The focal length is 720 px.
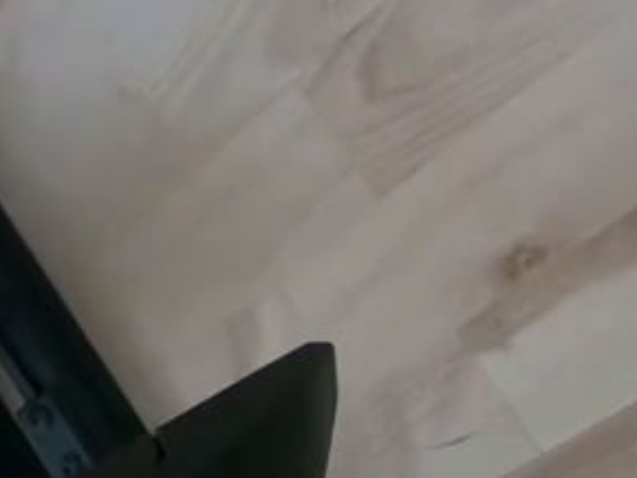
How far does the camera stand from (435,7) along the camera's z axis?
0.209 meters

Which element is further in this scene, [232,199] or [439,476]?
[232,199]

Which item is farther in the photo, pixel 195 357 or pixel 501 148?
pixel 195 357

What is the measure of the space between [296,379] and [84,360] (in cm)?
21.2

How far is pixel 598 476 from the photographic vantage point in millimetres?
202

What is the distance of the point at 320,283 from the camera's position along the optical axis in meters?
0.240

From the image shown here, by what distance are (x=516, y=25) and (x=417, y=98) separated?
36 mm

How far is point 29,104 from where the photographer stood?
29.0cm

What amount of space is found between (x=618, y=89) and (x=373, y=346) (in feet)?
0.364

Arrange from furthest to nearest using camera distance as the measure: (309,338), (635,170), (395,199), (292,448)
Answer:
(309,338), (395,199), (635,170), (292,448)

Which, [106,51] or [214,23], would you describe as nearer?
[214,23]

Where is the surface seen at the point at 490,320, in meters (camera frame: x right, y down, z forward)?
(0.053, 0.025, 0.213)

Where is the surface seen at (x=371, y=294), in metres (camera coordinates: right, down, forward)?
(0.018, 0.018, 0.232)

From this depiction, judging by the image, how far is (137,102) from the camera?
266 mm

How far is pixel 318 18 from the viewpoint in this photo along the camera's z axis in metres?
0.228

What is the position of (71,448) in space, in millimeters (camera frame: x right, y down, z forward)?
(-85, 74, 274)

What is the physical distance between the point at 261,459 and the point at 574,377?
0.147m

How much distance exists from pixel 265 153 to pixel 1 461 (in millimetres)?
160

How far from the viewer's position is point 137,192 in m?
0.272

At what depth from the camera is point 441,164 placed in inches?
8.44

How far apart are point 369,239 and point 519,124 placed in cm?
6.0

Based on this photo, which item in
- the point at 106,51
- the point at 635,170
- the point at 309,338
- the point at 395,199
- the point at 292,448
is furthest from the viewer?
the point at 106,51

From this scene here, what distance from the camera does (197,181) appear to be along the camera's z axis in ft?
0.848
